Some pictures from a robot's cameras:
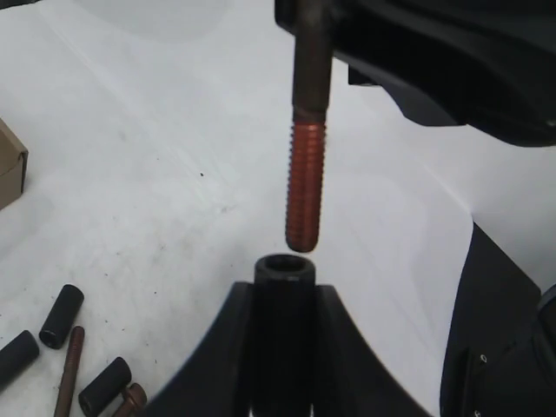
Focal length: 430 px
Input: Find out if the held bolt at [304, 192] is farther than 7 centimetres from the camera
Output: Yes.
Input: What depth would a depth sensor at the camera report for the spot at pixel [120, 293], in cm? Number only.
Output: 30.1
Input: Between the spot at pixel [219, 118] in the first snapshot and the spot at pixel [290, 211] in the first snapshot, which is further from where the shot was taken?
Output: spot at pixel [219, 118] in the first snapshot
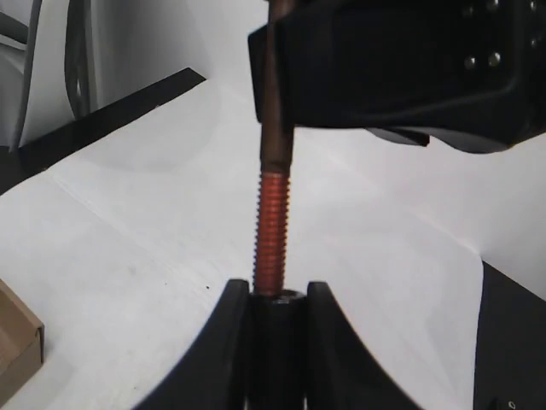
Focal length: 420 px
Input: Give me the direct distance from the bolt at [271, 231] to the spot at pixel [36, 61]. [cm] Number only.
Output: 52.7
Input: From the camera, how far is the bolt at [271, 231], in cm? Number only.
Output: 10.3
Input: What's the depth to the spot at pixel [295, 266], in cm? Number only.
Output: 46.1
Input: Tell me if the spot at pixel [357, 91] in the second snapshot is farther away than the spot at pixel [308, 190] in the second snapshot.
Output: No.
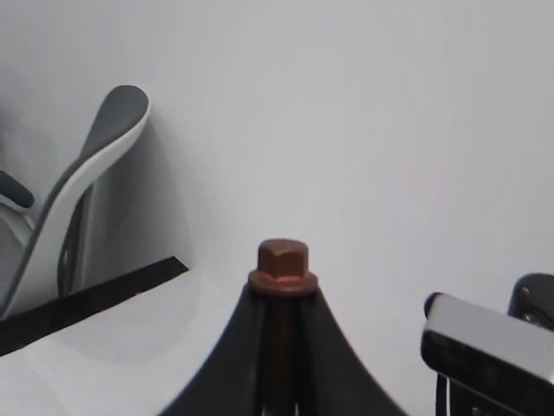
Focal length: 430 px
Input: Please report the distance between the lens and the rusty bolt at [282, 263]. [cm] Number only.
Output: 9.6
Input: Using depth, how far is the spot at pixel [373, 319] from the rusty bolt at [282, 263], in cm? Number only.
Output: 50.8
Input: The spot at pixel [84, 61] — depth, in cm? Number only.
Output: 79.5
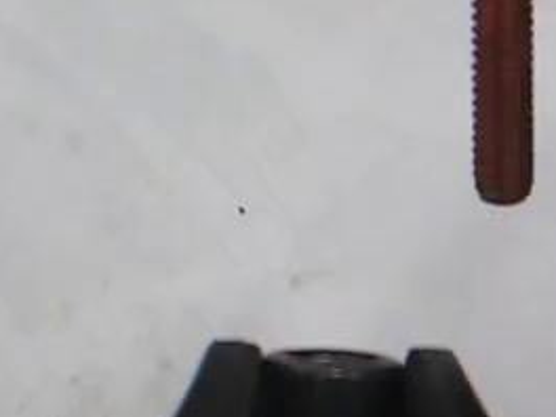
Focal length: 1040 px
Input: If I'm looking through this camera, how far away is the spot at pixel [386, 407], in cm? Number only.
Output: 10.1
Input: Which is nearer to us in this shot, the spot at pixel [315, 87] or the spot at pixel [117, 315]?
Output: spot at pixel [117, 315]
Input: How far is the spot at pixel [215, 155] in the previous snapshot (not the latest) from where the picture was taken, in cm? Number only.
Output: 66.8
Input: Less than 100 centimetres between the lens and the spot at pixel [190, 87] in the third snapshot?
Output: Yes.
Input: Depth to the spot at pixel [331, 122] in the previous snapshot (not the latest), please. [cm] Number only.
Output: 56.2
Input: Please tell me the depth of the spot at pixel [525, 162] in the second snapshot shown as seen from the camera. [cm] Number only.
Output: 50.2
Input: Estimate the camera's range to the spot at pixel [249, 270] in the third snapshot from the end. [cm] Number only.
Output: 43.7
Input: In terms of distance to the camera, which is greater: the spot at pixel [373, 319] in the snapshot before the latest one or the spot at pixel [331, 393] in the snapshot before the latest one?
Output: spot at pixel [373, 319] in the snapshot before the latest one
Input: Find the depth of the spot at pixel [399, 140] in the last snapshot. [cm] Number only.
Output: 49.3
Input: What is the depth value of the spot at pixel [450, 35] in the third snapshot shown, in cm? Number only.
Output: 48.1
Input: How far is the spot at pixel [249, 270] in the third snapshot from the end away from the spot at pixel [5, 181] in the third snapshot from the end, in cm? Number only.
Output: 28.2
